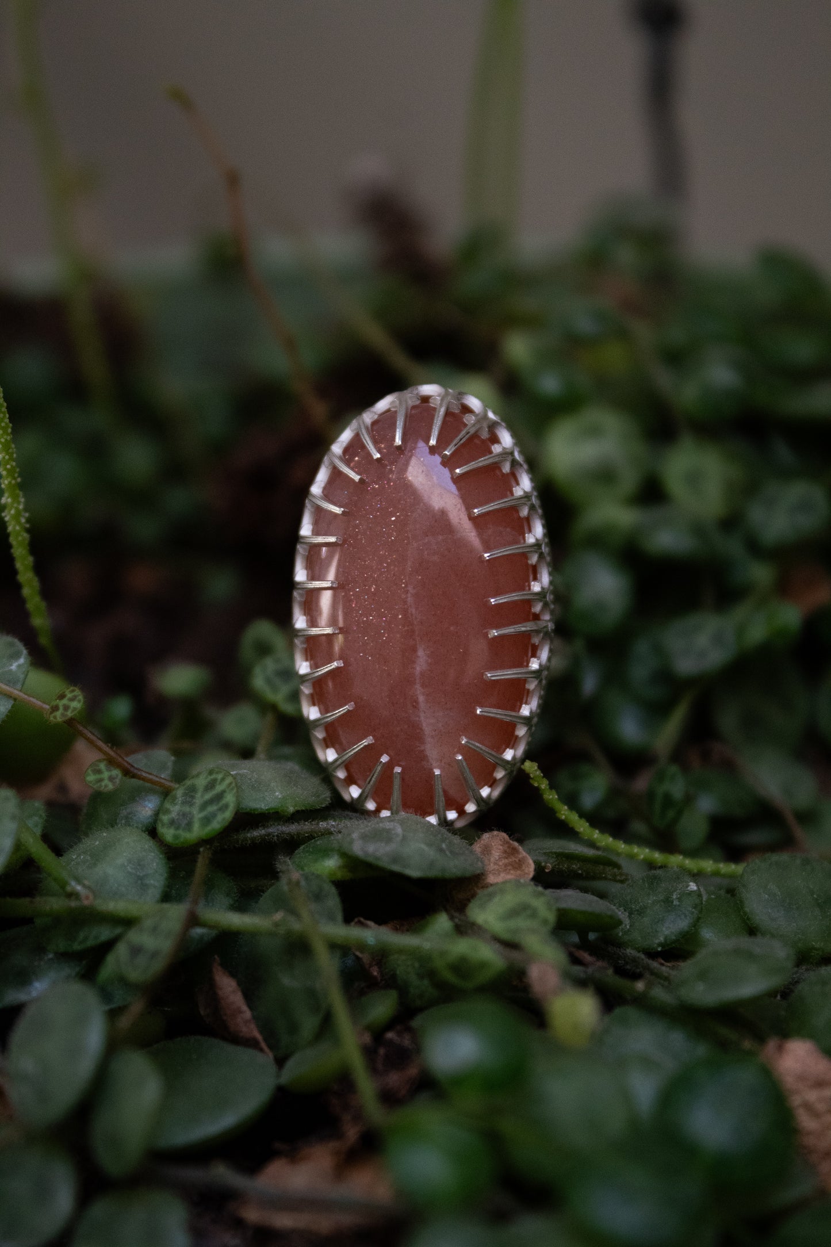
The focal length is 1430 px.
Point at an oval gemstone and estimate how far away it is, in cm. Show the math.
Position in the image: (421, 606)
Edge pixels: (421, 815), (425, 385)
Span in pixels = sqrt((425 - 421)**2 + (815 - 385)**2) = 430 px
Physical span ~ 3.0 cm
Depth = focal length * physical span / span in pixels = 1430 * 3.0 / 430 = 10.0 cm
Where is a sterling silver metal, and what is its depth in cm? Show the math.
Position in the image: (335, 603)
Edge pixels: (425, 385), (429, 815)
Span in pixels = sqrt((429 - 425)**2 + (815 - 385)**2) = 430 px
Physical span ~ 3.0 cm
Depth = focal length * physical span / span in pixels = 1430 * 3.0 / 430 = 10.0 cm
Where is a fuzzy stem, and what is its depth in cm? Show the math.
Position in the image: (337, 1004)
Edge pixels: (292, 872), (379, 1126)
Span in pixels = sqrt((379 - 292)**2 + (1126 - 872)**2) = 268 px
Physical span ~ 1.5 cm
Depth = focal length * physical span / span in pixels = 1430 * 1.5 / 268 = 8.0 cm
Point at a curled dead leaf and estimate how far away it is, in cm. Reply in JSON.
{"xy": [322, 1189], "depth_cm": 8.0}
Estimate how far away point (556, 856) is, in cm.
9.5
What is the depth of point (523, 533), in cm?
10.0
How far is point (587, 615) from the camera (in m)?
0.117
